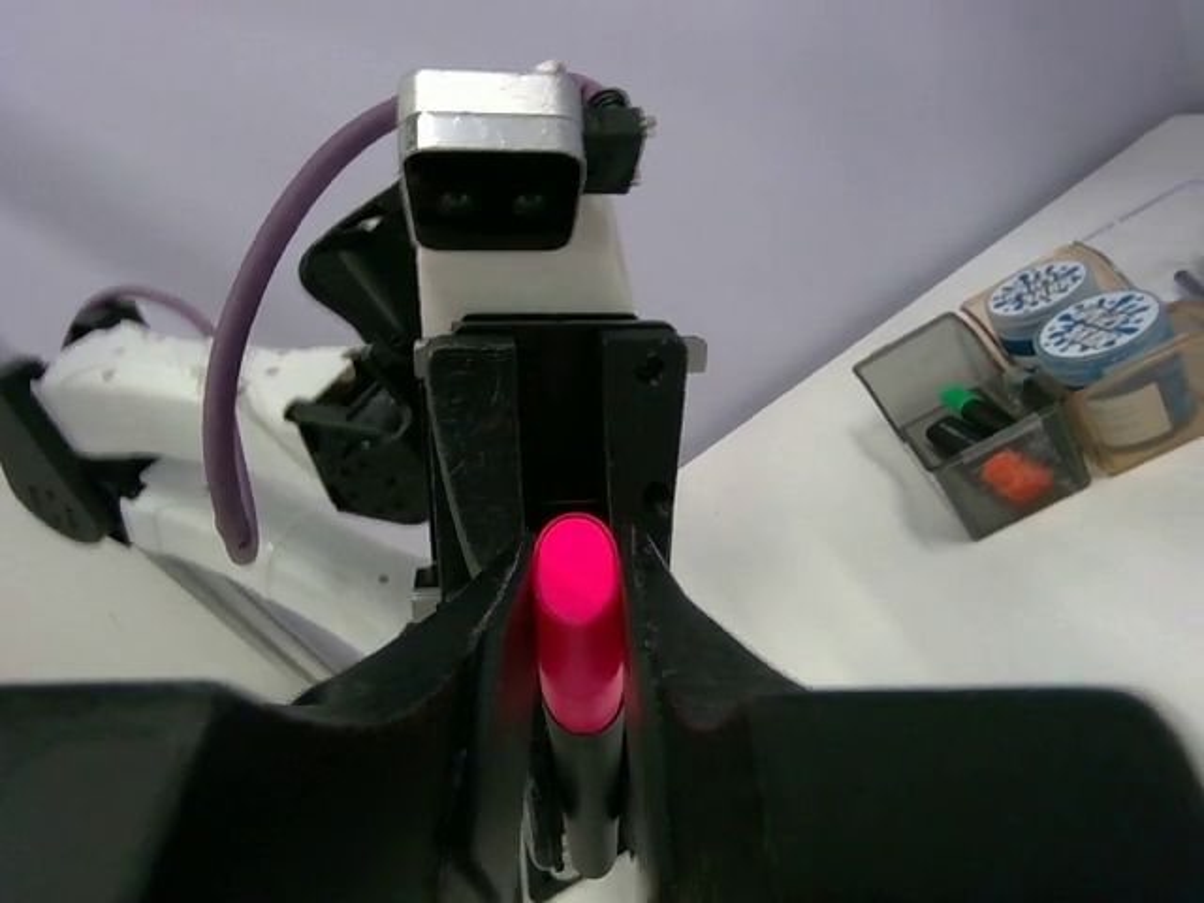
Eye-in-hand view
Question: More than 5 cm wide: is that true of the orange-ended marker near <1018, 475>? (yes/no)
Answer: No

Question: Can you measure the orange-ended marker near <1018, 475> to the green-ended marker near <964, 401> in cm?
Answer: 10.4

Question: If you measured from the camera, would the green-ended marker near <964, 401> or the orange-ended marker near <1018, 475> be closer?
Answer: orange-ended marker

